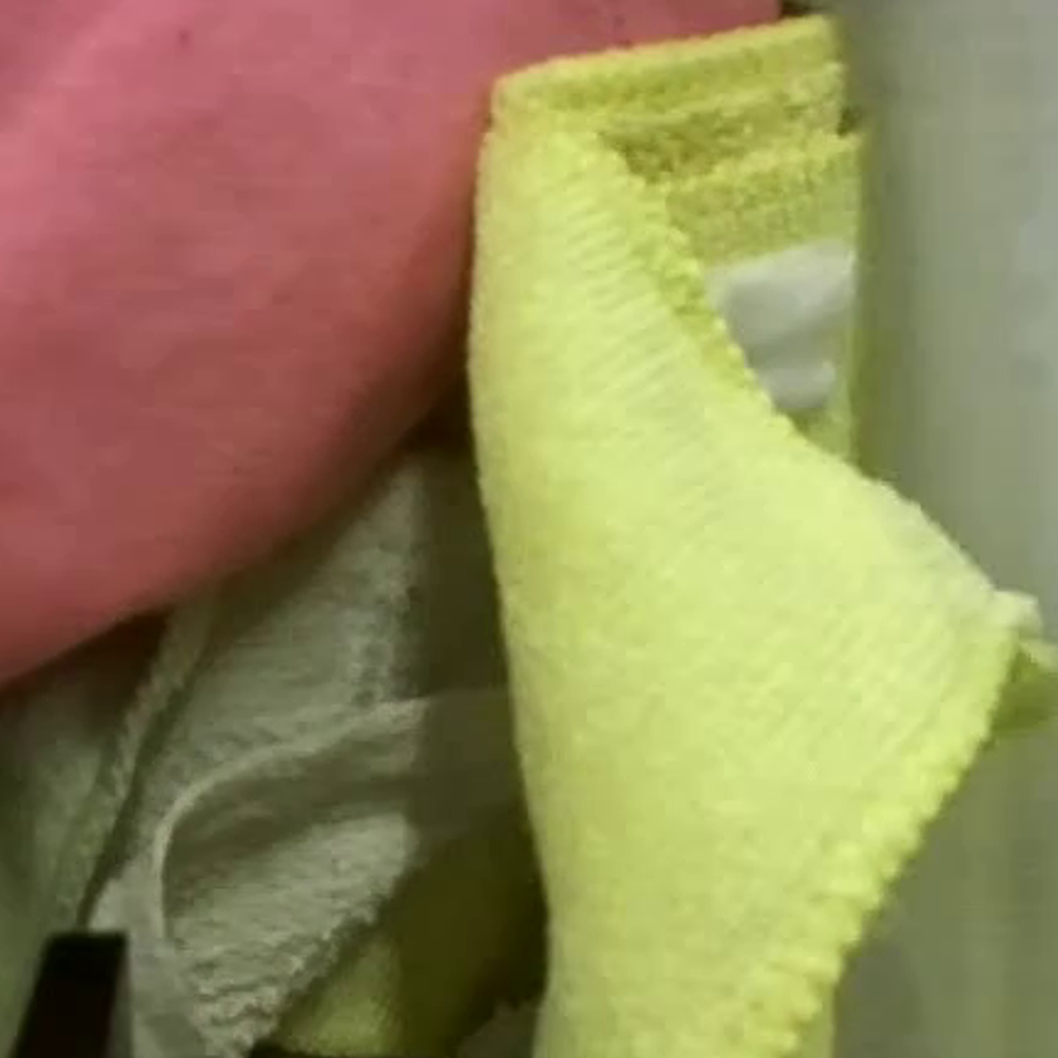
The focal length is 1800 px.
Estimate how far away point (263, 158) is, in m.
0.16
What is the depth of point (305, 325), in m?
0.16
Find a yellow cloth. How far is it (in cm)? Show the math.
Position in the image: (769, 646)
Edge pixels: (517, 717), (1010, 708)
Size in pixels = sqrt((1010 - 517)^2 + (717 - 708)^2) = 493 px
True size: about 4.0 cm
Depth = focal length * true size / size in pixels = 1800 * 4.0 / 493 = 14.6 cm
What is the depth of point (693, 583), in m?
0.15
